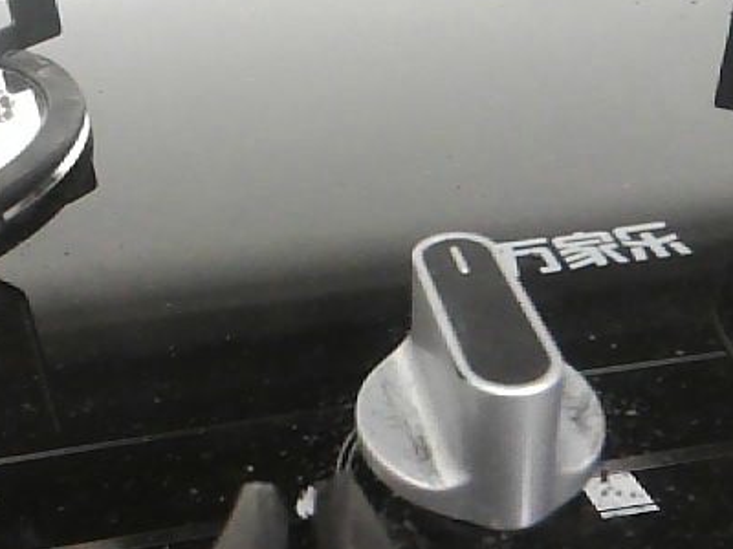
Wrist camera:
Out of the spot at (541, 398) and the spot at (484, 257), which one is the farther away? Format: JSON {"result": "spot at (484, 257)"}
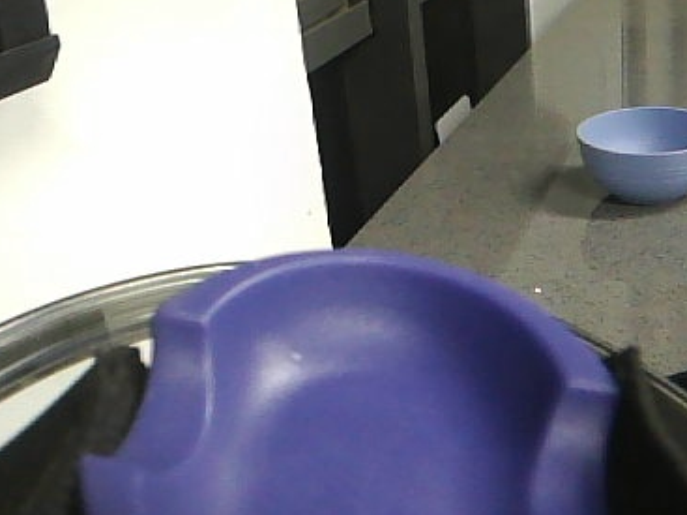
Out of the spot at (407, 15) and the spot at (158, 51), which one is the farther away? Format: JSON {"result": "spot at (407, 15)"}
